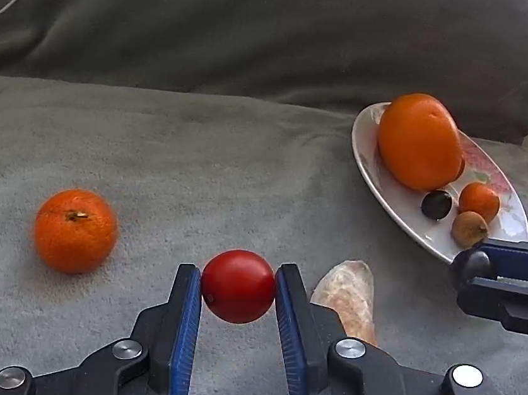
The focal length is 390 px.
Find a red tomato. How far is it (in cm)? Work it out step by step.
Location: (237, 281)
Endpoints: (238, 249), (238, 323)
Apparent size = 323 - 249 = 74 px
True size ~ 2.4 cm
Distance from the camera = focal length * true size / apparent size = 390 * 2.4 / 74 = 12.6 cm
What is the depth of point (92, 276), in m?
0.178
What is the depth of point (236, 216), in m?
0.228
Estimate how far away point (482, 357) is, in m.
0.200
